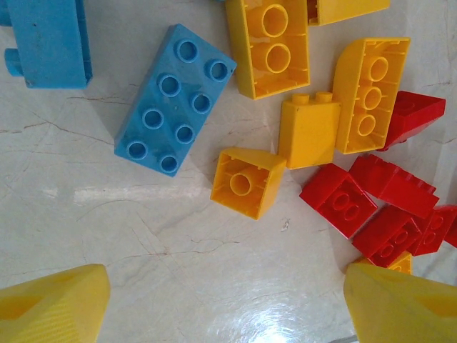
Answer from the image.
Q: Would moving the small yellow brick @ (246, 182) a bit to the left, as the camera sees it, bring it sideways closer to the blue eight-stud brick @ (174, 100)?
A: Yes.
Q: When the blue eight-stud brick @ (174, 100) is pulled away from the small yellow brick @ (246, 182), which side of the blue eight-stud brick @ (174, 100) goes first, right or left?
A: Left.
